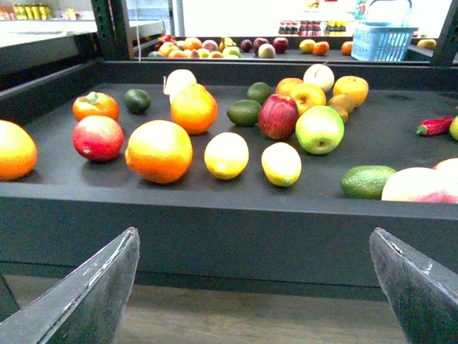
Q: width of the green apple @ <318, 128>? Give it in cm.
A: 9.2cm
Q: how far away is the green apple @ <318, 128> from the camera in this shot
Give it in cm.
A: 49.5cm
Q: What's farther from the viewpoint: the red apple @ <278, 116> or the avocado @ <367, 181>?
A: The red apple
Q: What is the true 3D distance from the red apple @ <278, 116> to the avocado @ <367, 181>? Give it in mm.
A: 226mm
